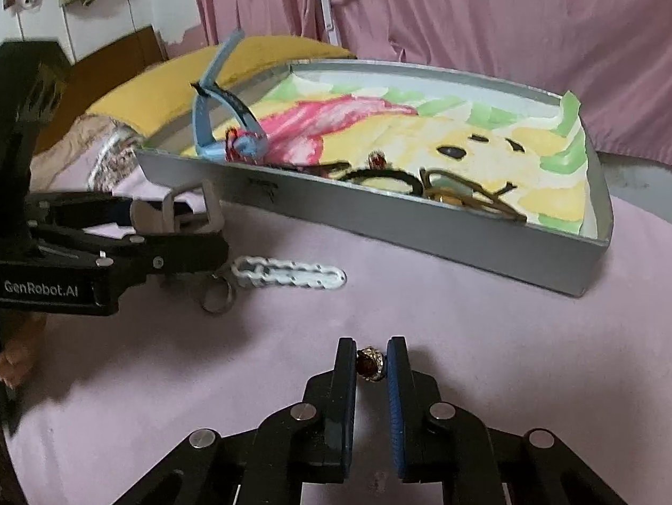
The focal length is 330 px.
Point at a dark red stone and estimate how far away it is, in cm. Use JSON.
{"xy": [370, 362], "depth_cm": 12.4}
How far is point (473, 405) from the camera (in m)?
0.118
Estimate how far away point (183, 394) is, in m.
0.126
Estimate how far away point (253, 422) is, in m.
0.118
